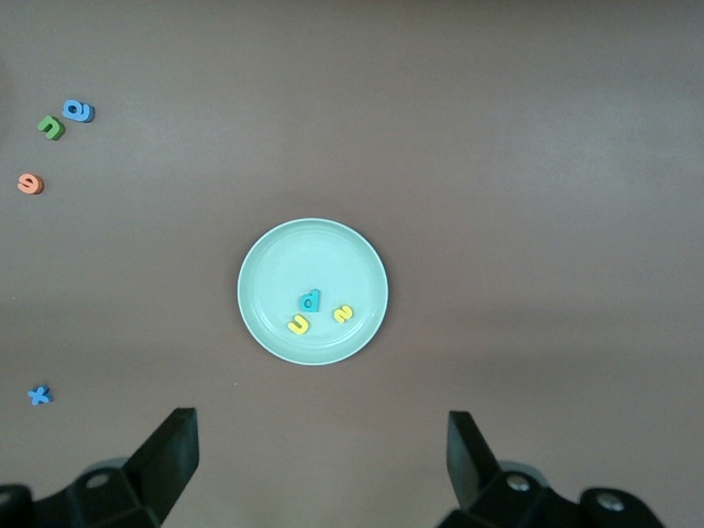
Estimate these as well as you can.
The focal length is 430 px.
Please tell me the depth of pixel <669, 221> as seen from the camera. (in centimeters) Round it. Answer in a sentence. The range from the camera to pixel <669, 221> is 57 centimeters.
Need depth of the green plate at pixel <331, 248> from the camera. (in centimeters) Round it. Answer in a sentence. The green plate at pixel <331, 248> is at a depth of 57 centimeters.
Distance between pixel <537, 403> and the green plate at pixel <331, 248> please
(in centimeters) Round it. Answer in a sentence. distance from pixel <537, 403> to the green plate at pixel <331, 248> is roughly 37 centimeters
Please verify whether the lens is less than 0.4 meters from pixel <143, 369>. No.
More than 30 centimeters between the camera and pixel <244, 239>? Yes.
